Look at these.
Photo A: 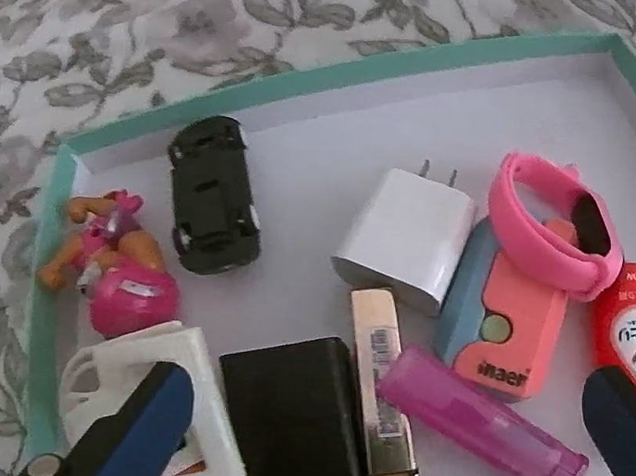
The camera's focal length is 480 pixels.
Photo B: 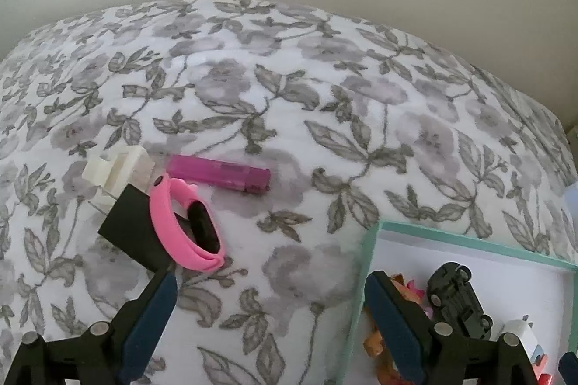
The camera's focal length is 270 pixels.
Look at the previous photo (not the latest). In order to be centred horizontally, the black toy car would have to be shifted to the right.
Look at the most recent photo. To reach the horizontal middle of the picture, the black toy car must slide left.
